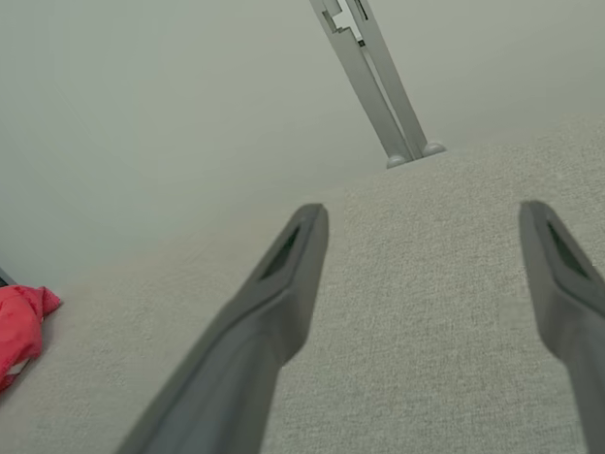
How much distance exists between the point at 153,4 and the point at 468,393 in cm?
75.7

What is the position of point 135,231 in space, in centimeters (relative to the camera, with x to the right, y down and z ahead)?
(-33.6, 0.6, 107.9)

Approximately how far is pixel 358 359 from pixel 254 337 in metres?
0.219

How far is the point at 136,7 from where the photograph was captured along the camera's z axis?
782 millimetres

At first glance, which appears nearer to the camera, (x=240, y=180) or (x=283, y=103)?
(x=283, y=103)

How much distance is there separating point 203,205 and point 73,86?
30.1cm

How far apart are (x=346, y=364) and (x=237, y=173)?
2.212 feet

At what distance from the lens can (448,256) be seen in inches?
12.32

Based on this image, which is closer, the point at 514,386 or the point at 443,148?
the point at 514,386

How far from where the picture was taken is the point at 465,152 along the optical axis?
434 mm

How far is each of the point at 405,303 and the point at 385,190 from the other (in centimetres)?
16.6

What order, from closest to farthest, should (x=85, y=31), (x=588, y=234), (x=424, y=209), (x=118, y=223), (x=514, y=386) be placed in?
(x=514, y=386) → (x=588, y=234) → (x=424, y=209) → (x=85, y=31) → (x=118, y=223)

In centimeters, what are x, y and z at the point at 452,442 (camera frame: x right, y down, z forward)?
(6.8, 9.9, 21.9)

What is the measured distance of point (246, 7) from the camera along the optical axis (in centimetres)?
73.2

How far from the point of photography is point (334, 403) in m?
0.274

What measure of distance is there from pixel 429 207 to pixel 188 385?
0.328 m

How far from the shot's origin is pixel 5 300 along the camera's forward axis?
582mm

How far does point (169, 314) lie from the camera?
452 millimetres

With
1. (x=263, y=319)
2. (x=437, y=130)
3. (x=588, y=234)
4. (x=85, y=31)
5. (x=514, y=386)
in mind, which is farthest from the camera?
(x=85, y=31)

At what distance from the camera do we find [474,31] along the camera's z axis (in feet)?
2.119

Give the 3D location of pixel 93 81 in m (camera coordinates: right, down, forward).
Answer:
(-0.354, -0.254, 0.886)

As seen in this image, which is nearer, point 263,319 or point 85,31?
point 263,319

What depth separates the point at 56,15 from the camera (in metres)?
0.829
